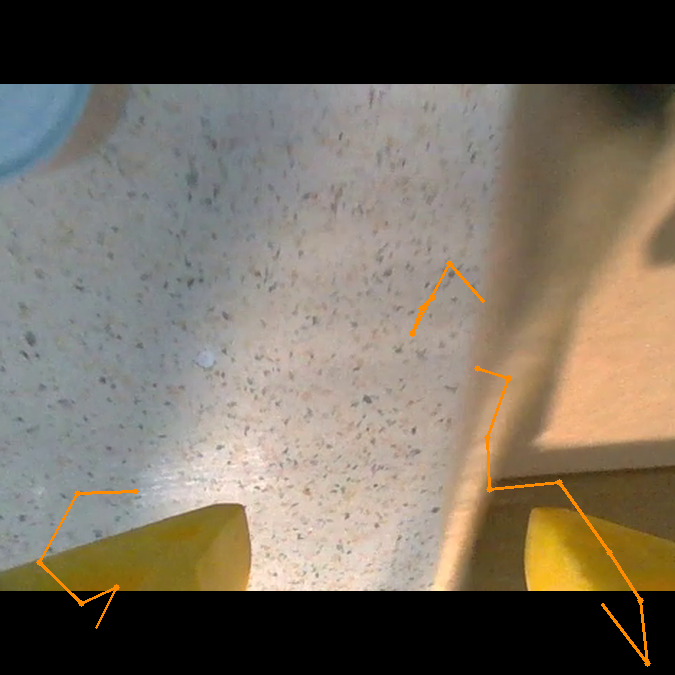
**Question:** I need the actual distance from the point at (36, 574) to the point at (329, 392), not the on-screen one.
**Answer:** Straight line: 18.2 centimeters.

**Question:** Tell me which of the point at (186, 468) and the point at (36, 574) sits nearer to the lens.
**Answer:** The point at (36, 574).

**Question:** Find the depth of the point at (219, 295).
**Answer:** Estimated at 22.7 centimeters.

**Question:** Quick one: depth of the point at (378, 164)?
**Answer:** Looks like 22.3 centimeters.

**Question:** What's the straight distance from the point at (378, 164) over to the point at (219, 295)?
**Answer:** About 8.2 centimeters apart.

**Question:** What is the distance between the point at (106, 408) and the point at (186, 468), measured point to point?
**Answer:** Approximately 4.3 centimeters.

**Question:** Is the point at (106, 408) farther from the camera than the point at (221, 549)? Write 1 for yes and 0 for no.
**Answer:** 1

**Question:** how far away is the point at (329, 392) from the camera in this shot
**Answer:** That's 25.0 centimeters.

